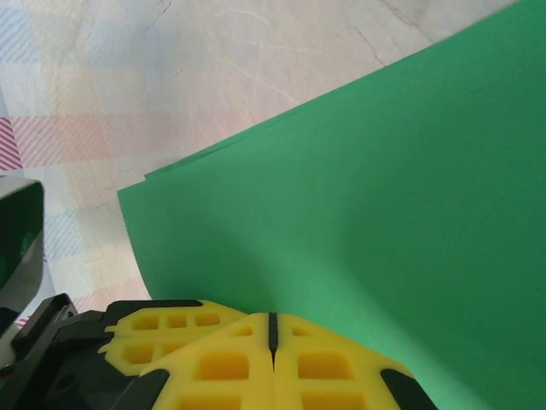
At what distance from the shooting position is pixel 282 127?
112 millimetres

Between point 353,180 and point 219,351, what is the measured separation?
0.058 metres

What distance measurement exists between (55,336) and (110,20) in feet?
0.544

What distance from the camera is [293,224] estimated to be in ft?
0.386

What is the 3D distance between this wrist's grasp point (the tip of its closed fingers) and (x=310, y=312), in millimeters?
32

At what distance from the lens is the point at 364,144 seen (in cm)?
9.1

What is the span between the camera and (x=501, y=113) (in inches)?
2.66

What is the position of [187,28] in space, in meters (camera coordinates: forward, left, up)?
(0.137, 0.034, 0.073)

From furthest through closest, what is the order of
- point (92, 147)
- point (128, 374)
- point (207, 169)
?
point (92, 147), point (207, 169), point (128, 374)

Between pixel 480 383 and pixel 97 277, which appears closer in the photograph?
pixel 480 383

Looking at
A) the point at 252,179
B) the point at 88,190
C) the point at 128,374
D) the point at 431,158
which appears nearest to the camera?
the point at 431,158

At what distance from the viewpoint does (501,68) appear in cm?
6.6

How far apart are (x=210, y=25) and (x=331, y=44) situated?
5.8 cm

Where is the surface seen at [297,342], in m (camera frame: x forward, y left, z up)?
(0.073, -0.006, -0.030)

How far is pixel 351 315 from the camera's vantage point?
0.352ft

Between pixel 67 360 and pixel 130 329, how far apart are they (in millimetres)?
22

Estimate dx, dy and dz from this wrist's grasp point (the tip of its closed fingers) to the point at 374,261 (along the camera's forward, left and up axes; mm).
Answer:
(4, -29, 19)

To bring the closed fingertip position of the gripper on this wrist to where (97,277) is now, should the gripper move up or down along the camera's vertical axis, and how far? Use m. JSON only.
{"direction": "down", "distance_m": 0.036}

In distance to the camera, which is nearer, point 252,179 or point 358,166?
point 358,166

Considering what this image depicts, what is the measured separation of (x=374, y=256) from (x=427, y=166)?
3.0cm

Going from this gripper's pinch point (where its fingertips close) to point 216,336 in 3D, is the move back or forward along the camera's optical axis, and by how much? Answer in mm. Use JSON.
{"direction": "back", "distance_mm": 17}

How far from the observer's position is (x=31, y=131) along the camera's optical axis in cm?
41.5

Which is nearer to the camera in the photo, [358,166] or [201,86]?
[358,166]

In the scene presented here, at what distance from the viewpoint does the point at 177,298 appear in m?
0.171

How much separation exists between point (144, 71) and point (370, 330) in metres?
0.159

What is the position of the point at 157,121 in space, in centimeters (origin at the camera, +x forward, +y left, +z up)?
(17.4, 5.8, 4.4)

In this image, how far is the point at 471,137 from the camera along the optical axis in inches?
2.86
